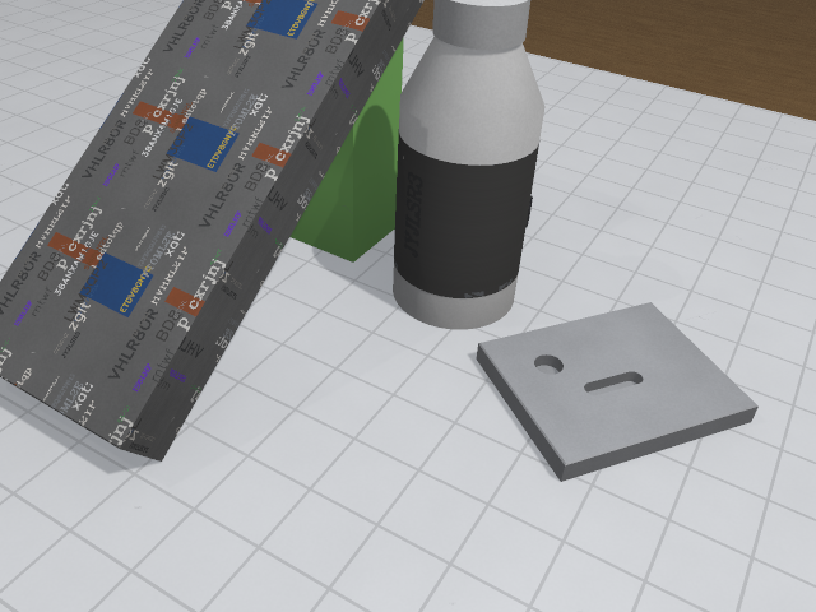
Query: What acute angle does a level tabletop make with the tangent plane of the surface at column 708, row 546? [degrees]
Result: 0
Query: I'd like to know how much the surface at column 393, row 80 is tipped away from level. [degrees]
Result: 90
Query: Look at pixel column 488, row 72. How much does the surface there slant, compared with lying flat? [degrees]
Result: 63
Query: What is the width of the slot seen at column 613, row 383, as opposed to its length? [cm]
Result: 0.6
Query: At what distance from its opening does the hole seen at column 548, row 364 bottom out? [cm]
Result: 0.5
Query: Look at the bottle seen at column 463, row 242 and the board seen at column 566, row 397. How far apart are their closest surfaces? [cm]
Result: 1.6
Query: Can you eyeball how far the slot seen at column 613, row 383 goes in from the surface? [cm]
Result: 0.5
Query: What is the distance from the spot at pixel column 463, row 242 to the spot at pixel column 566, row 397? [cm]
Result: 6.3
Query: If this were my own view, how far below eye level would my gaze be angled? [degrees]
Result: 38
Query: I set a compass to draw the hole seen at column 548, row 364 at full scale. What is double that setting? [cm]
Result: 1.0
